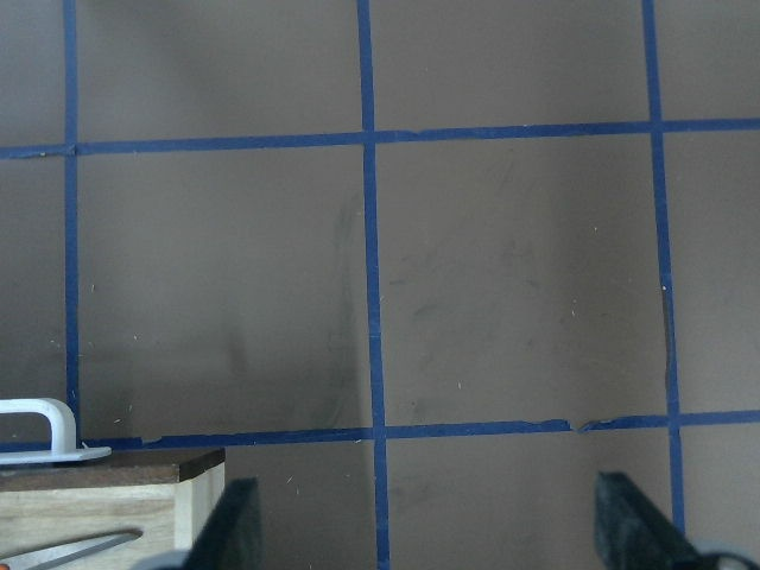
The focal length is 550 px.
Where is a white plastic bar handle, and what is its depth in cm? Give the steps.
Position in the image: (59, 415)
Opposite edges: (53, 399), (55, 460)
Size in pixels = √((55 − 53)² + (460 − 399)²) = 61 px
Physical size ≈ 3.3 cm
Depth = focal length × physical size ÷ size in pixels = 550 × 3.3 ÷ 61 = 29.8 cm
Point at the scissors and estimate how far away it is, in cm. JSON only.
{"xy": [69, 549], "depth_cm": 32.2}
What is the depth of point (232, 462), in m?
0.439
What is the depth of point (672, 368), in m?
0.445
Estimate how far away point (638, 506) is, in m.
0.124
